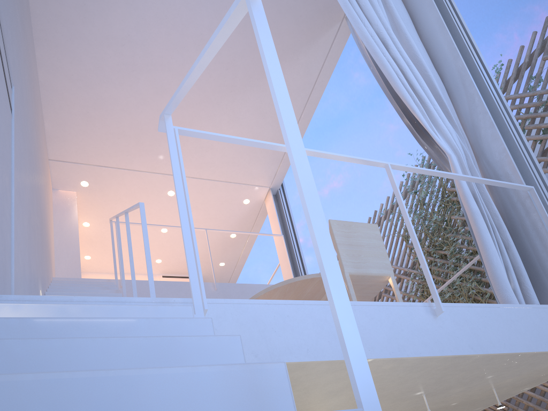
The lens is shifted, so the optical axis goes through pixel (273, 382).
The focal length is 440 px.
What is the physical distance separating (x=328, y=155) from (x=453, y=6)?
1.54 meters

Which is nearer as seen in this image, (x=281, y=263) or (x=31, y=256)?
(x=31, y=256)

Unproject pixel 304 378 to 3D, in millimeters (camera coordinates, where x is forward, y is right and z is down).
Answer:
(1122, 78, -10)

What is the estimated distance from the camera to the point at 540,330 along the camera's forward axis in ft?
4.45

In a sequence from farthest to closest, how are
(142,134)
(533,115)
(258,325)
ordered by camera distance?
1. (533,115)
2. (142,134)
3. (258,325)

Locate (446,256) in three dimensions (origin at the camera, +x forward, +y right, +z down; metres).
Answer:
(4.23, 1.66, -1.22)

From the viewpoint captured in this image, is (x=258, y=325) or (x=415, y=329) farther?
(x=415, y=329)

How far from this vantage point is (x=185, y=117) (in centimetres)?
310

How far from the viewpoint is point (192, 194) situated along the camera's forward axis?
376 centimetres

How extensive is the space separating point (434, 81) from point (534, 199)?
2.52 ft

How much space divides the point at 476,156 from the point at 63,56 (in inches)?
95.1

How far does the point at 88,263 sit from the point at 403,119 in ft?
10.6

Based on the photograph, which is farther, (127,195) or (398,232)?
(398,232)

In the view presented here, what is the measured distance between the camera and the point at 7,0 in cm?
145

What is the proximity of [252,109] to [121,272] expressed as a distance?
65.7 inches

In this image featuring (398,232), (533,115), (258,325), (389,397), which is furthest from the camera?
(398,232)

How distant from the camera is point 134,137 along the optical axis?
10.4 ft

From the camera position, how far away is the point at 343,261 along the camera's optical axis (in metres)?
1.39

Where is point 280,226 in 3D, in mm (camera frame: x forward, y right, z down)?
(3738, 52, -1328)

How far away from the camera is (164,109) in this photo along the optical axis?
3.36 feet

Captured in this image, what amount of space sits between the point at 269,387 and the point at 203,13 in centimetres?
300

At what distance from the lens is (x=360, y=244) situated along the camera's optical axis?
1.45 m

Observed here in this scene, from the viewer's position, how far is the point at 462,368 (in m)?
1.32
